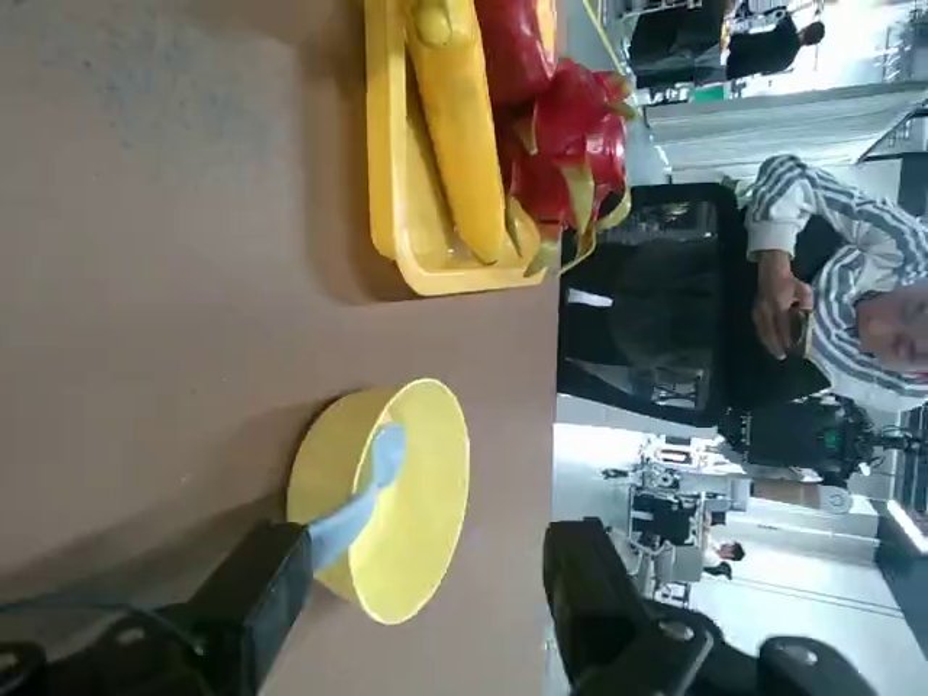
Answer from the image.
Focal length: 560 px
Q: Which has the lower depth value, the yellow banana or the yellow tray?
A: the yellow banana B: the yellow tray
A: A
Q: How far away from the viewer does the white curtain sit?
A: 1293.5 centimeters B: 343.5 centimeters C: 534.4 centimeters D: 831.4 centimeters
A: C
